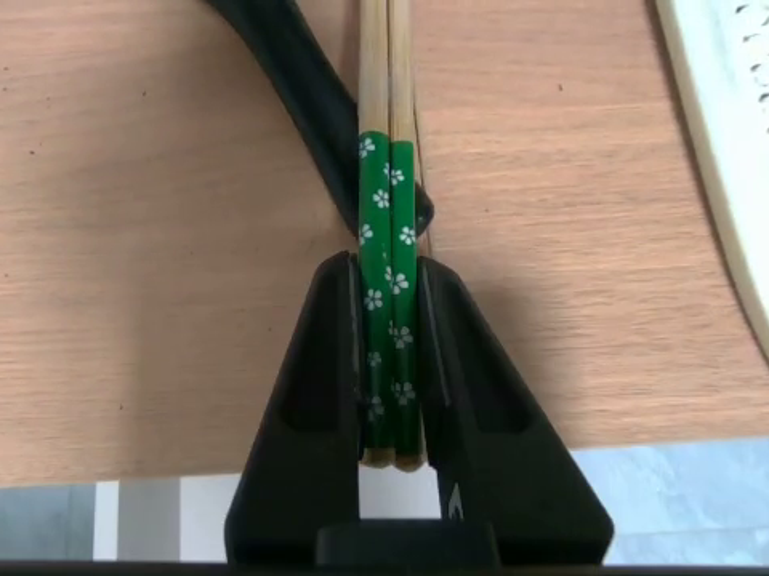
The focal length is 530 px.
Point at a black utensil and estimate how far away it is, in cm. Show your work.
Pixel: (293, 96)
Endpoints: (288, 111), (339, 78)
Apparent size = √((339 - 288)² + (111 - 78)²) = 61 px
Real size ≈ 1.8 cm
Distance from the camera = focal length · real size / apparent size = 530 · 1.8 / 61 = 15.6 cm
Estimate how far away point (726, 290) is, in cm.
14.3
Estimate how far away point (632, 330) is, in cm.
14.1
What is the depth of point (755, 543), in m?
0.785
